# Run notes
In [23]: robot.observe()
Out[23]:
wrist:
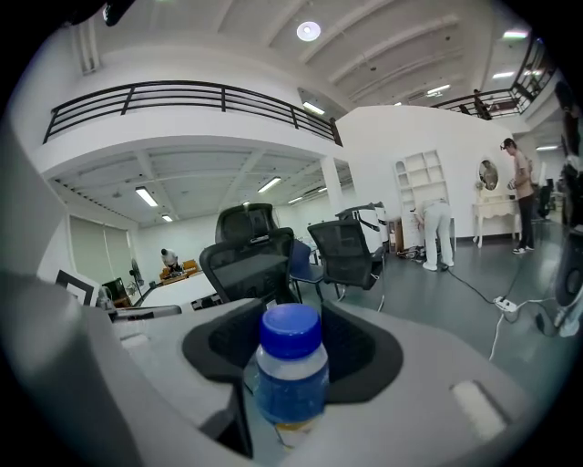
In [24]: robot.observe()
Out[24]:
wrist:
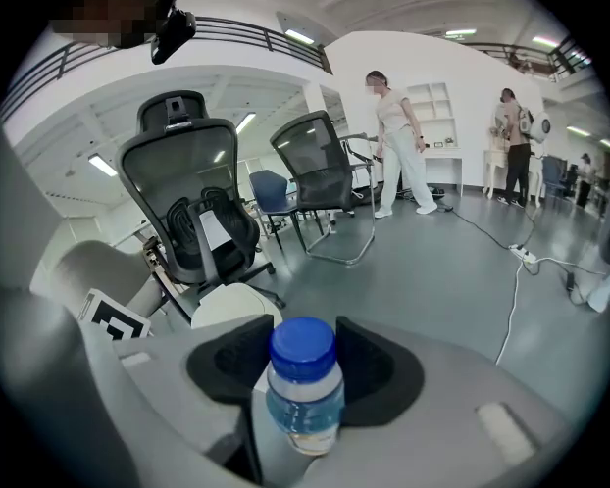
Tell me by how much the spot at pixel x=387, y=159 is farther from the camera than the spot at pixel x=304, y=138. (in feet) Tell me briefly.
About 2.0 ft further away.

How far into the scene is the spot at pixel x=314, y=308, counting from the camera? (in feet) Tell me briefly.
2.6 ft, roughly.

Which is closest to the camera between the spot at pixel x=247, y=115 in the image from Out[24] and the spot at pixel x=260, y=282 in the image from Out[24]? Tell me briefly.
The spot at pixel x=260, y=282 in the image from Out[24] is nearer.

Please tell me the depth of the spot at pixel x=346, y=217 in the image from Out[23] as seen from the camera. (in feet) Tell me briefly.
Around 7.8 ft.

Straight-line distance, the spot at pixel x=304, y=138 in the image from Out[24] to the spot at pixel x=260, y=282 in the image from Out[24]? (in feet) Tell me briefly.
Straight line: 3.4 ft.

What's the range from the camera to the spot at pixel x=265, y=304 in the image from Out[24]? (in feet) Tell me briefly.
The depth is 1.2 ft.

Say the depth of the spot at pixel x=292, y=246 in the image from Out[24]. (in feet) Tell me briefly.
I'd estimate 5.1 ft.

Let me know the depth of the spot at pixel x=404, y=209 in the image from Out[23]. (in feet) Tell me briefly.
Roughly 8.1 ft from the viewpoint.

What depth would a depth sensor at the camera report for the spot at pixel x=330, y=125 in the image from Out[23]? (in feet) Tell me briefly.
Its depth is about 11.3 ft.

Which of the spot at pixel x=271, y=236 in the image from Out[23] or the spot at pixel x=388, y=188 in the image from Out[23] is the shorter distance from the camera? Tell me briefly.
It looks like the spot at pixel x=271, y=236 in the image from Out[23] is nearer.

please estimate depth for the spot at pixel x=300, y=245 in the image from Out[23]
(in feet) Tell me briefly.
The camera is 5.7 ft from the spot at pixel x=300, y=245 in the image from Out[23].

